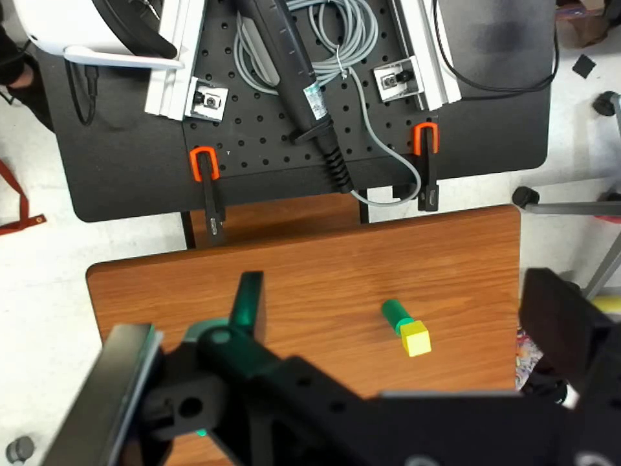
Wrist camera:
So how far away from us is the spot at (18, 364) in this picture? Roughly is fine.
144 cm

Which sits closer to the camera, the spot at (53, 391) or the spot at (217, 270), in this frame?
the spot at (217, 270)

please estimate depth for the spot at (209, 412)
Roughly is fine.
12 cm

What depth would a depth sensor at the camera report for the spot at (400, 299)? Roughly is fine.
68 cm

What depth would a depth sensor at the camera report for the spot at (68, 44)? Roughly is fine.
45 cm

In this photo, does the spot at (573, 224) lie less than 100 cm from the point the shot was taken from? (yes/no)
no

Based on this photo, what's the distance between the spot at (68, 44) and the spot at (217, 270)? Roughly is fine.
31 cm

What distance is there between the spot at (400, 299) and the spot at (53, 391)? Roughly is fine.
128 cm

